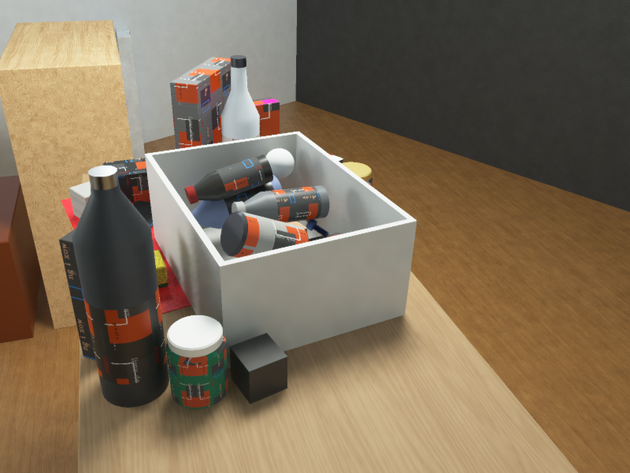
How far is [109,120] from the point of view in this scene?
1.926 metres

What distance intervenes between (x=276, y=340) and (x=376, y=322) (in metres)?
0.171

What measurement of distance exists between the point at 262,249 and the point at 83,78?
4.135 feet

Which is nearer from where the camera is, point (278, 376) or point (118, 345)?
point (118, 345)

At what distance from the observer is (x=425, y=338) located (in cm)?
92.0

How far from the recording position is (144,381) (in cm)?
77.0

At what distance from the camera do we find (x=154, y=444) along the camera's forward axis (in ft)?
2.402

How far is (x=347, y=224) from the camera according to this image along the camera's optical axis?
1.063 meters

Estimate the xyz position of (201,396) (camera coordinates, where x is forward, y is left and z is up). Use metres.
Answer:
(0.766, 0.143, -0.202)

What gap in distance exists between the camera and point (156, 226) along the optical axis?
3.653ft

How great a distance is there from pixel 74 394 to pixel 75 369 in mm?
122

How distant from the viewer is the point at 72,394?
195.3 cm

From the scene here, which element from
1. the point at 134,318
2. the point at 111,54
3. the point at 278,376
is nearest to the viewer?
the point at 134,318

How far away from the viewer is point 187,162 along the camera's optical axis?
110.4 cm

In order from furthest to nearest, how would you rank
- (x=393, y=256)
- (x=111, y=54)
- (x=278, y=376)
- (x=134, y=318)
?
(x=111, y=54)
(x=393, y=256)
(x=278, y=376)
(x=134, y=318)

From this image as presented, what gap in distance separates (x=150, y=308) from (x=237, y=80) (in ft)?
1.901

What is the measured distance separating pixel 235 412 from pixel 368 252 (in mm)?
284

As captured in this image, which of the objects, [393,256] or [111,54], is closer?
[393,256]

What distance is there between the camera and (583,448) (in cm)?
182.2

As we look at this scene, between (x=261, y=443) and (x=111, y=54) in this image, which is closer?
(x=261, y=443)

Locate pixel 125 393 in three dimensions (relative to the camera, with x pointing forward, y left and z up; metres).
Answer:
(0.770, 0.240, -0.199)

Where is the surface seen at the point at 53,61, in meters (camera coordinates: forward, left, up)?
(1.854, 0.799, 0.535)

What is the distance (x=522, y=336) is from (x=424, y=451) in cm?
167.6
